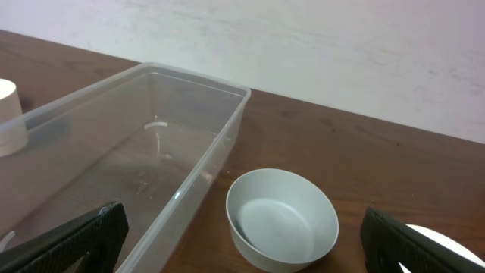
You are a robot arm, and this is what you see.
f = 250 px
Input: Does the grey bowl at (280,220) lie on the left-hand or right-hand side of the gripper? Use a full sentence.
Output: Aligning the TCP with the grey bowl at (280,220) requires a shift to the right.
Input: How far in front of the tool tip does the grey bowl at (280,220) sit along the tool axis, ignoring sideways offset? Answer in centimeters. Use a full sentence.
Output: Along the gripper's pointing direction, the grey bowl at (280,220) lies ahead of the fingertips by 16.2 centimeters.
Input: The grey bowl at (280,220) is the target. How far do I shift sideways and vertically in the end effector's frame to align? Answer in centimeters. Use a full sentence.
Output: Aligning the claw with the grey bowl at (280,220) in gripper coordinates takes 4.9 centimeters to the right and 15.0 centimeters down.
